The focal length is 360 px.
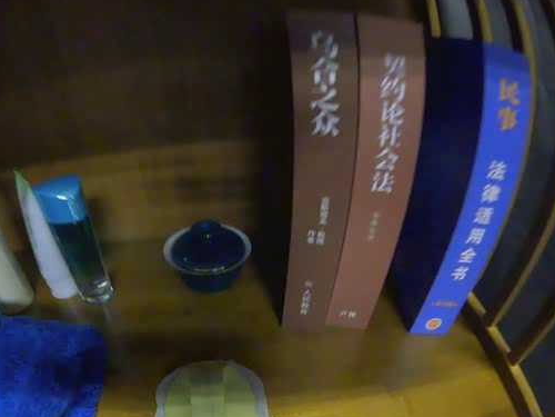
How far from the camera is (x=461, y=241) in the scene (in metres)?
0.234

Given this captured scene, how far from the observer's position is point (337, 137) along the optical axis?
0.203 m

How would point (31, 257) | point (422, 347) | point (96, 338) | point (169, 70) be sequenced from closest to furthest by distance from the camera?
1. point (96, 338)
2. point (422, 347)
3. point (169, 70)
4. point (31, 257)

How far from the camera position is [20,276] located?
0.910ft

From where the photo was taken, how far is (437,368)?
0.251m

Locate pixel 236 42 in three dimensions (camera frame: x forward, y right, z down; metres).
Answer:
(0.302, -0.025, -0.176)

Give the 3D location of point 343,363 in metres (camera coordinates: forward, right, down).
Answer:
(0.255, 0.057, 0.131)

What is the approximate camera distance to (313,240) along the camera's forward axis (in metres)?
0.240

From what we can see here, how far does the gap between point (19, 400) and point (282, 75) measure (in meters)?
0.359

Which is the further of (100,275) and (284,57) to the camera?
(284,57)

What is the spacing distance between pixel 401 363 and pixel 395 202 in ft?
0.474

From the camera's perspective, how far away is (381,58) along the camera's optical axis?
0.590 ft

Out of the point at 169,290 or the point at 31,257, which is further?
the point at 31,257

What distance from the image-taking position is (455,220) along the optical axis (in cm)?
22.8

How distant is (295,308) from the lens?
0.898 ft

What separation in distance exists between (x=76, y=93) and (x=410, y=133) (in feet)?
0.938

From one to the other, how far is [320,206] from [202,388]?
0.142m

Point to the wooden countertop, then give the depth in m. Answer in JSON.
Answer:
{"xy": [406, 391], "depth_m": 0.230}
